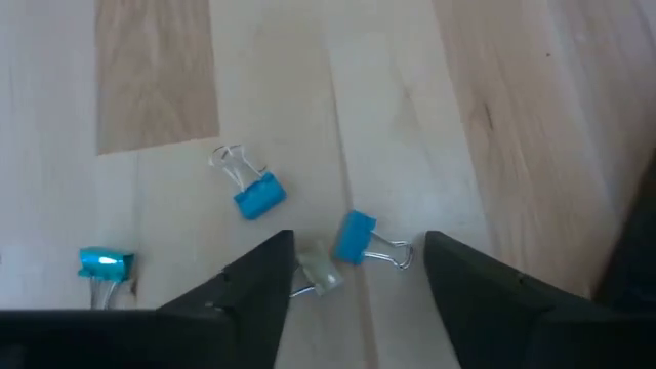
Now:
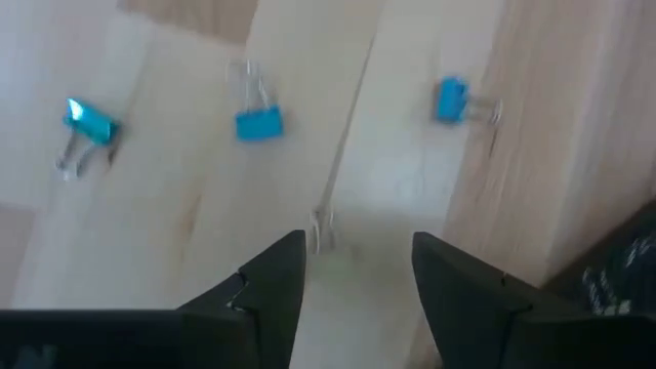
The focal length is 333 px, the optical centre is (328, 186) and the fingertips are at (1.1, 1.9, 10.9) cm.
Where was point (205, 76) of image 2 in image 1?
[193, 175]
